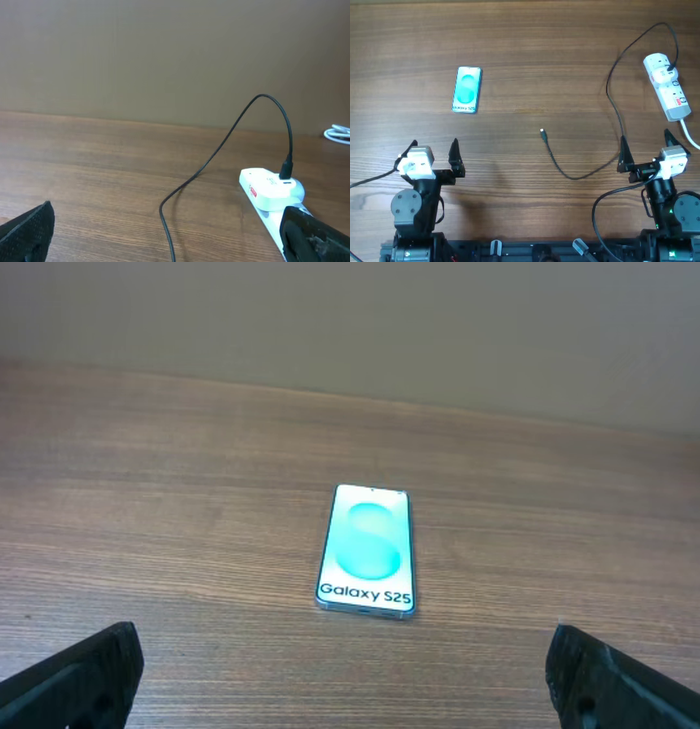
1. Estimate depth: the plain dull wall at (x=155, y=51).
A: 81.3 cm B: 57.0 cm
B
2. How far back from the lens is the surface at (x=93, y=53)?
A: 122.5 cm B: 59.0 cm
B
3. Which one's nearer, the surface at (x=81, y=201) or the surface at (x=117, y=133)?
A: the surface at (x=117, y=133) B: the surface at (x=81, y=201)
B
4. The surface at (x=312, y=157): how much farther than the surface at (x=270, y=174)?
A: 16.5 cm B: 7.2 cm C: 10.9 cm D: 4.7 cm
A
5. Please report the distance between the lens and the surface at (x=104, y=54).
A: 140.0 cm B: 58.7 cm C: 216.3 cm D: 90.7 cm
B
